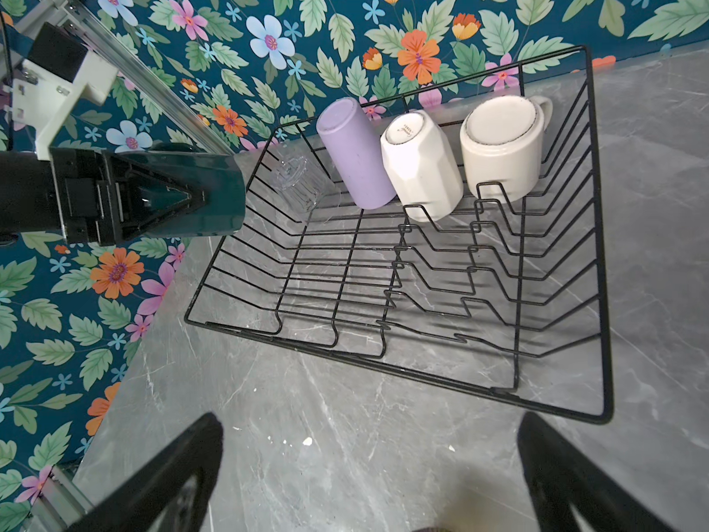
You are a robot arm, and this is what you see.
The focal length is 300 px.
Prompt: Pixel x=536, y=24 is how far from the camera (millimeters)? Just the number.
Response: 383

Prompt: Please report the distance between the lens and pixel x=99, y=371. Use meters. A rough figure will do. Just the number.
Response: 0.65

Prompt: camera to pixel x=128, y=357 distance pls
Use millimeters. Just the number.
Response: 698

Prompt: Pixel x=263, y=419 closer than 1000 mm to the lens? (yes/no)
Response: Yes.

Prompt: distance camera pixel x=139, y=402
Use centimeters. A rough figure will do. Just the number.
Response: 57

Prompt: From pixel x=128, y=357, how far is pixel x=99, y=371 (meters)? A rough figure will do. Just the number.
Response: 0.06

